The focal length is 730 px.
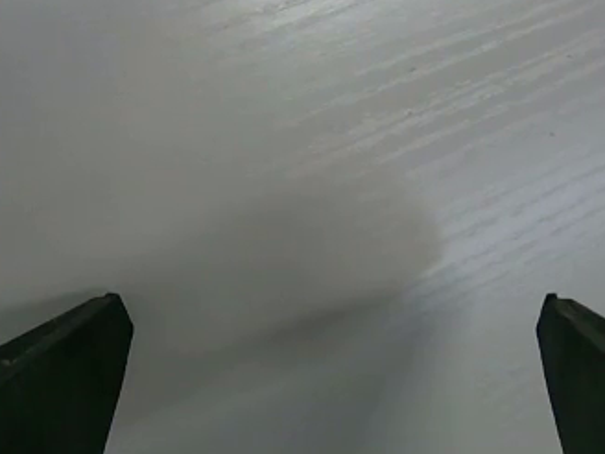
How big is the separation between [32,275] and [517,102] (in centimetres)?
11.2

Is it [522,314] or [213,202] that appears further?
[522,314]

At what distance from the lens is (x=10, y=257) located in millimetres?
149

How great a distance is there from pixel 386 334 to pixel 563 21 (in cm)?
8.4

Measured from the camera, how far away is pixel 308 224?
16.1 centimetres

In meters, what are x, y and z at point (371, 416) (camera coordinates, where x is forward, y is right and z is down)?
(0.176, 0.017, 0.046)

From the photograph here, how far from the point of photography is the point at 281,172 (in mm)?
157

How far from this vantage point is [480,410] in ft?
0.60

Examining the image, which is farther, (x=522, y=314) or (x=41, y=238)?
(x=522, y=314)

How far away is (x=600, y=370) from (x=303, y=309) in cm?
7.2

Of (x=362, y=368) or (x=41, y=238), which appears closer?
(x=41, y=238)

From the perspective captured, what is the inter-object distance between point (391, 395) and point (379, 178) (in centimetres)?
5.4

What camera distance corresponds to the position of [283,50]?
0.15 meters

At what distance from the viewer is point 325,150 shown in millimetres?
158

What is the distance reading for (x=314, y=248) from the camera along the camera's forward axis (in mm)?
163

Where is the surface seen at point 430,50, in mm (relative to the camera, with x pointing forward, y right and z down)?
(158, 28, -39)

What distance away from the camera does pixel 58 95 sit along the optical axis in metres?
0.14

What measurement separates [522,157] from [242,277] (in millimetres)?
72

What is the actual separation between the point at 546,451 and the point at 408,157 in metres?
0.09

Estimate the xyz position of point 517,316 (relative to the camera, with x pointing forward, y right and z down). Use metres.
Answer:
(0.179, 0.054, 0.023)

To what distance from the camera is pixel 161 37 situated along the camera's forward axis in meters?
0.14
